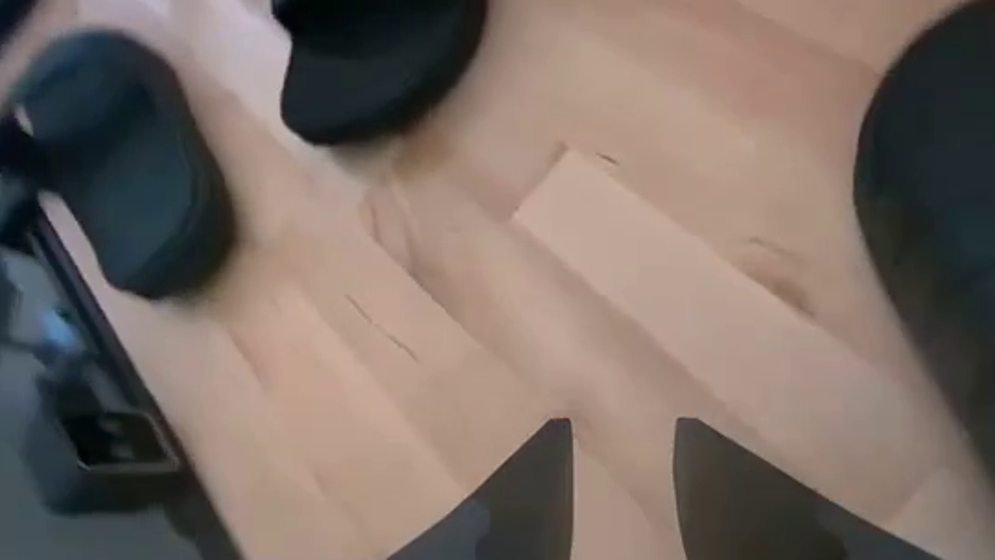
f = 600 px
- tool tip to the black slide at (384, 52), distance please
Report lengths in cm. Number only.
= 25.8
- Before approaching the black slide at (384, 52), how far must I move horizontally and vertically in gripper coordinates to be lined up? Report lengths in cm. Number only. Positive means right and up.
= (-10.2, 8.4)
